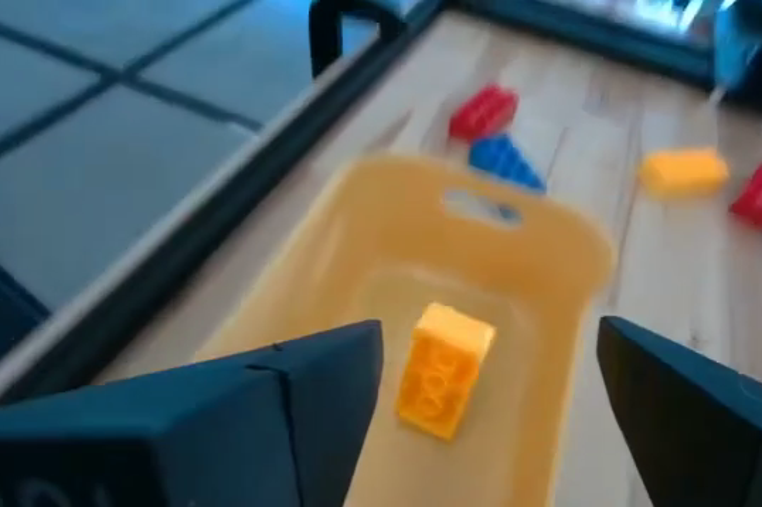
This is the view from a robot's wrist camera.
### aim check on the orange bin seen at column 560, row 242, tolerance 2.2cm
No

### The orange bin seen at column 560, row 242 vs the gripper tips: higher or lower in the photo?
Higher

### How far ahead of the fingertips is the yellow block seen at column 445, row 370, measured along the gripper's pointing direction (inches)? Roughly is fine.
3in

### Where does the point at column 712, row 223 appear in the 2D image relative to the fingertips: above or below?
Above

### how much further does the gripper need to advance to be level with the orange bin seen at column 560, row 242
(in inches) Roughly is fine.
5in

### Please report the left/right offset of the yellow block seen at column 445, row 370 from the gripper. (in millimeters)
12mm left

